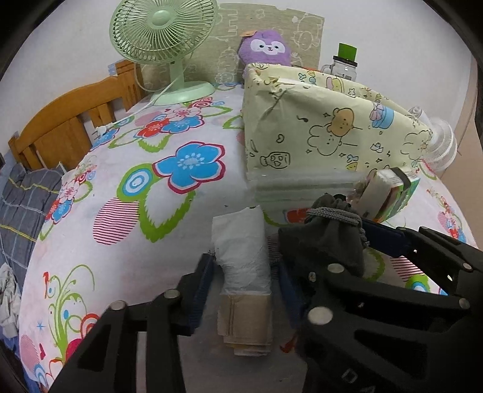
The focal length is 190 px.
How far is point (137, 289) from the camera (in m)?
0.112
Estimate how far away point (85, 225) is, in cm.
14.4
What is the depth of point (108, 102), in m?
0.424
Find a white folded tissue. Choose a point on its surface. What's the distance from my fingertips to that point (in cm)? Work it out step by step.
Where the fingertips would meet: at (243, 259), depth ≈ 13.1 cm
White folded tissue: at (241, 251), depth ≈ 11.2 cm
Forward = object depth - fingertip depth = 11.2 - 13.1 = -1.9 cm
Right of the fingertips ≈ -0.1 cm
Down from the fingertips ≈ -1.0 cm
Total distance = √(forward² + right² + down²) = √((-1.9)² + (-0.1)² + (-1.0)²) = 2.1 cm
